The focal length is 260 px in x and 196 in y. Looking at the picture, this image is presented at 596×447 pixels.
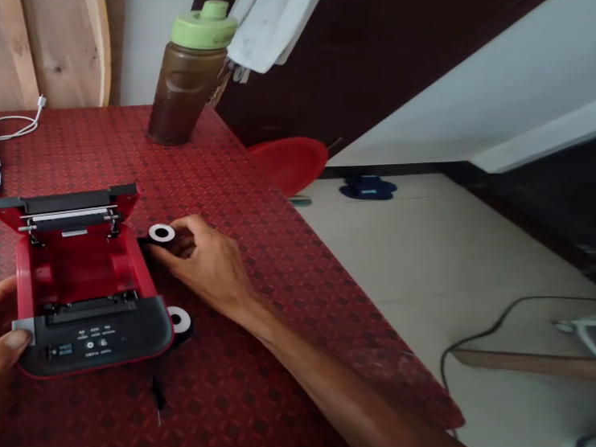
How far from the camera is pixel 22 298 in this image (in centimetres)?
14.2

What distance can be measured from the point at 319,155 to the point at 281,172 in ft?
0.520

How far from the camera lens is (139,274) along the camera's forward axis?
0.216m

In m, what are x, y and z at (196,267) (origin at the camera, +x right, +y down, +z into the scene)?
(-0.085, 0.063, 0.273)

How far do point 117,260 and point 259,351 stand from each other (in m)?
0.208

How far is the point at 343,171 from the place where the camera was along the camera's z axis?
204.1 centimetres

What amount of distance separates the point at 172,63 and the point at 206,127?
22.1cm

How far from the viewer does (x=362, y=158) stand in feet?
5.649

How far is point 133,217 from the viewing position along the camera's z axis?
33.5cm

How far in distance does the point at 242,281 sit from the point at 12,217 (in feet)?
0.762

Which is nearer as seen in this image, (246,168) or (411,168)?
(246,168)

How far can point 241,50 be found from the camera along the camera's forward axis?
67.5cm

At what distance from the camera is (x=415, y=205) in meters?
2.243

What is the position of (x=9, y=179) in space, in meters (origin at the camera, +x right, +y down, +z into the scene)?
(-0.387, -0.089, 0.249)

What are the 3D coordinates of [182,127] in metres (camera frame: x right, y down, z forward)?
(-0.160, -0.222, 0.437)

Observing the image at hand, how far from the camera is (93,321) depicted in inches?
6.47

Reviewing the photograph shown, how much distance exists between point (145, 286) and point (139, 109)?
51.9cm

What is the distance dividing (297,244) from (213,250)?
19.3 cm

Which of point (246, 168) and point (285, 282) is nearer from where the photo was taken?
point (285, 282)

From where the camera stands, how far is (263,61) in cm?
70.2
